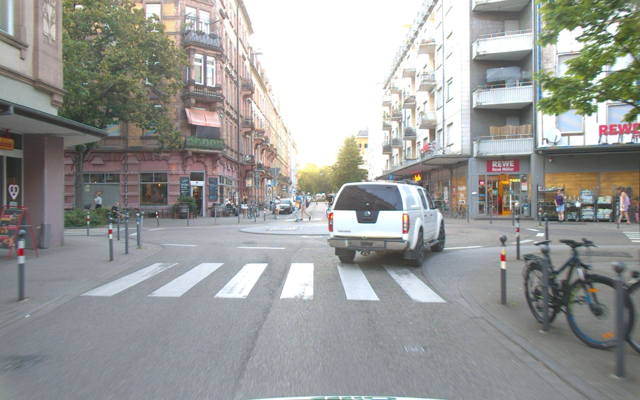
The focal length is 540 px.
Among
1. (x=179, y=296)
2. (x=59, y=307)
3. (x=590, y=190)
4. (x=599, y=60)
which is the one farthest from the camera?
(x=590, y=190)

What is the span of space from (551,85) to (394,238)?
13.2 feet

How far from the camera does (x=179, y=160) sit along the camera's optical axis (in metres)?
37.0

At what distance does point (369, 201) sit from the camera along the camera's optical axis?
11.1 meters

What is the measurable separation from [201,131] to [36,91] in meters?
23.4

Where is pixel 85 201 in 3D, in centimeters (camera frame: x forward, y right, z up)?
(3212, -1429, -25)

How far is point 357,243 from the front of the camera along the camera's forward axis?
1102 cm

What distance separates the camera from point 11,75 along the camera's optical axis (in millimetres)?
12910

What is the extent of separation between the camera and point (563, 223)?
2582 cm

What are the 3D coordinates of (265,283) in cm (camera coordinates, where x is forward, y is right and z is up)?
(931, -104, -142)

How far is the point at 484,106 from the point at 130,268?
25.2 metres

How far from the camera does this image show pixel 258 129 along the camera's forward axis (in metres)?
61.7

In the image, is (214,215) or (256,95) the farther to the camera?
(256,95)

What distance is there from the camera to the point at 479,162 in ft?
104

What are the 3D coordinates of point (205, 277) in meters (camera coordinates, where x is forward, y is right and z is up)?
(9.84, -2.18, -1.40)

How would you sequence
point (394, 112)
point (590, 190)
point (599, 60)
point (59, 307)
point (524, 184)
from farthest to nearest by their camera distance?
point (394, 112) > point (524, 184) > point (590, 190) > point (599, 60) > point (59, 307)

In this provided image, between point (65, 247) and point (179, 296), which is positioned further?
point (65, 247)

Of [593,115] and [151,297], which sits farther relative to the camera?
[593,115]

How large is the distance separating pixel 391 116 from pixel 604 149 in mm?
39595

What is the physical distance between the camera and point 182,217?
3565cm

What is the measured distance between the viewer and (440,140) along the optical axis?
38.1 m

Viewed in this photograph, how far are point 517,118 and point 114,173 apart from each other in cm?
2649

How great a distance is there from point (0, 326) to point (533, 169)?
2862 cm
